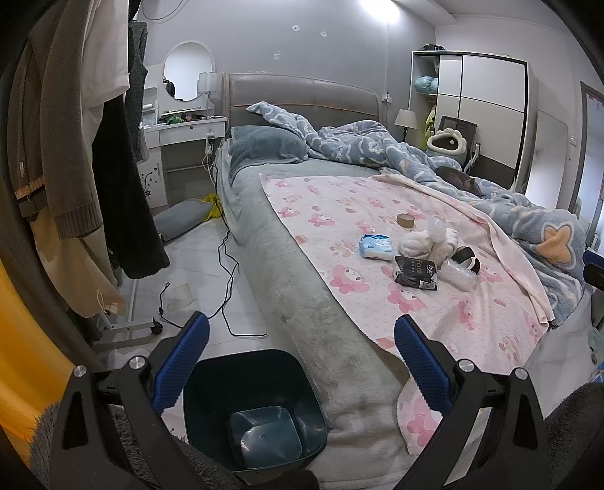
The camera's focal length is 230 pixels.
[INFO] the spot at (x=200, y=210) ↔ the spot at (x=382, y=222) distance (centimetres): 125.1
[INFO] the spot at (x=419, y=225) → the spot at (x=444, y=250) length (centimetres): 20.2
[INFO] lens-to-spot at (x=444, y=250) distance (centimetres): 34.2
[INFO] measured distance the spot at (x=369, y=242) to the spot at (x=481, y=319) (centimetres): 23.7
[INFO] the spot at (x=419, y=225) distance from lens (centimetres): 52.6
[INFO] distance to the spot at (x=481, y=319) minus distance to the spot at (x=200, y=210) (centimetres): -117.3
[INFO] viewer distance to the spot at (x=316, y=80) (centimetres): 162.9
